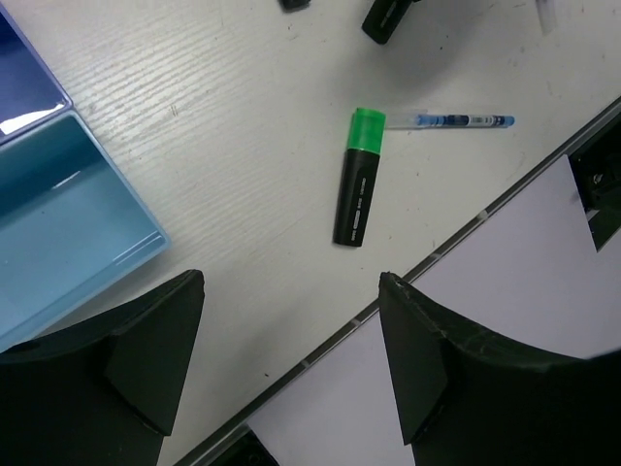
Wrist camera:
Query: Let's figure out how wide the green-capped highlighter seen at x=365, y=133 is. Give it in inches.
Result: 1.0 in.
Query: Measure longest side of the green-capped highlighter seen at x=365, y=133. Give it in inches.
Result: 4.1 in.
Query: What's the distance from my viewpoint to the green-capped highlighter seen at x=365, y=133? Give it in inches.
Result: 11.3 in.
